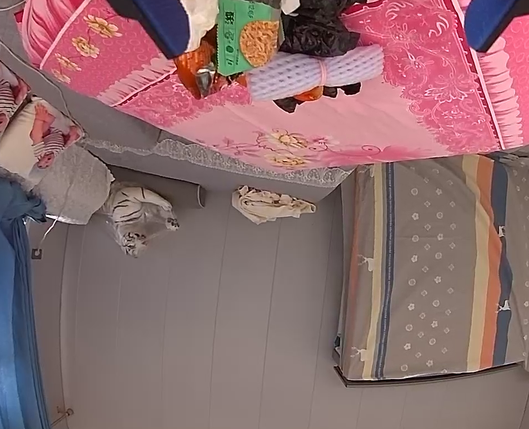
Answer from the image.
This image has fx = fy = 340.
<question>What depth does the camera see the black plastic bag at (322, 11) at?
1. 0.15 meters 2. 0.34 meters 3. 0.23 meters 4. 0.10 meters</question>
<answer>3. 0.23 meters</answer>
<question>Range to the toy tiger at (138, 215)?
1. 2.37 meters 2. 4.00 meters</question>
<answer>1. 2.37 meters</answer>
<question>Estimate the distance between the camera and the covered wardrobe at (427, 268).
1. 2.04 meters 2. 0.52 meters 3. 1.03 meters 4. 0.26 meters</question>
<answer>1. 2.04 meters</answer>
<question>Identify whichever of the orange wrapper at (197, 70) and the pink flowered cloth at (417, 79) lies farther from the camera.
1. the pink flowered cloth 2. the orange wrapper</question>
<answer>1. the pink flowered cloth</answer>
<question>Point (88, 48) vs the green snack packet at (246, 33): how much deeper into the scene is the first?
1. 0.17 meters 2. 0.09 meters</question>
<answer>1. 0.17 meters</answer>
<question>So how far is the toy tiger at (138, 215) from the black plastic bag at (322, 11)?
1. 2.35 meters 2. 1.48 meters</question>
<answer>1. 2.35 meters</answer>
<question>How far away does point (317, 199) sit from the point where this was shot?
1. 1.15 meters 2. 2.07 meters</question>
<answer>2. 2.07 meters</answer>
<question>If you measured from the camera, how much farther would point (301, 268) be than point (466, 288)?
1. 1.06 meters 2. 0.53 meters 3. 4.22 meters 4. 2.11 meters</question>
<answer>2. 0.53 meters</answer>
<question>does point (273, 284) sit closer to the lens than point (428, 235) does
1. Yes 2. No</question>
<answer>2. No</answer>
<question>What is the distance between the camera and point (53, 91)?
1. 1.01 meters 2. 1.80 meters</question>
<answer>1. 1.01 meters</answer>
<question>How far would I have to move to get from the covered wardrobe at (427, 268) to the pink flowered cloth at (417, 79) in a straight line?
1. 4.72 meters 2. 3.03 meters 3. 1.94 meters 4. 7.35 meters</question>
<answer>3. 1.94 meters</answer>
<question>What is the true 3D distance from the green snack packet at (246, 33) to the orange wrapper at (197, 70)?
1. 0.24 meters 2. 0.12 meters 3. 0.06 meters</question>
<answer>3. 0.06 meters</answer>
